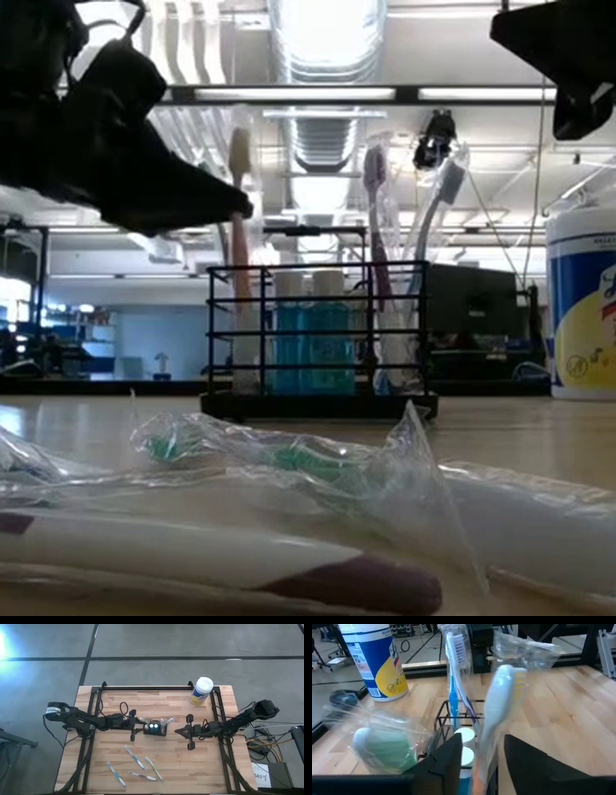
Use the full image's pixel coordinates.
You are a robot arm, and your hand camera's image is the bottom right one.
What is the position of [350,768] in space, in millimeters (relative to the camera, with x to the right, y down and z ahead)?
(-195, 101, 289)

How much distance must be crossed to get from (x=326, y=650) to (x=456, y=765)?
175.71 inches

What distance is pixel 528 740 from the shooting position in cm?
30.3

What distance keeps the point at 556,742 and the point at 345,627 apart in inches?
19.16

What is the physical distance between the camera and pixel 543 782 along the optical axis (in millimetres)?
61

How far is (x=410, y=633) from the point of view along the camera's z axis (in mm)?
3937

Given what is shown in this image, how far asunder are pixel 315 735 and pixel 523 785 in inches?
18.02

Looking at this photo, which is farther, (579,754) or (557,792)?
(579,754)

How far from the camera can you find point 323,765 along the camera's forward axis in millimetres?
304

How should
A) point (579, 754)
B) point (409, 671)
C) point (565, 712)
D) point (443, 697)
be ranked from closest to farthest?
1. point (579, 754)
2. point (565, 712)
3. point (443, 697)
4. point (409, 671)

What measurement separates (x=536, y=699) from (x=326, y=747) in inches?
19.29

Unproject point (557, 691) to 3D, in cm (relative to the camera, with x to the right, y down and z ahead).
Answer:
(25.6, -4.8, 45.2)

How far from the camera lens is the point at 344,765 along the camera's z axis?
29.6 centimetres

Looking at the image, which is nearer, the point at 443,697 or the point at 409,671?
the point at 443,697

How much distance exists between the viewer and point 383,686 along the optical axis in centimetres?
45.1

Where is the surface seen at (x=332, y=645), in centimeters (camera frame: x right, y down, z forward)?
(-270.4, -130.7, 349.3)

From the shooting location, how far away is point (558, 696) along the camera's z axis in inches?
16.86

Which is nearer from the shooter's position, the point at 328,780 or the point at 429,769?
the point at 328,780

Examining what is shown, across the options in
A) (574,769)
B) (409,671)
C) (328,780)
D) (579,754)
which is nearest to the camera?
(328,780)

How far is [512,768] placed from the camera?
90 millimetres

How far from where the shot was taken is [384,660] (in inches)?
16.62

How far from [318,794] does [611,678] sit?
2.124 ft

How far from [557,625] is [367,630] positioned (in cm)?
38.8
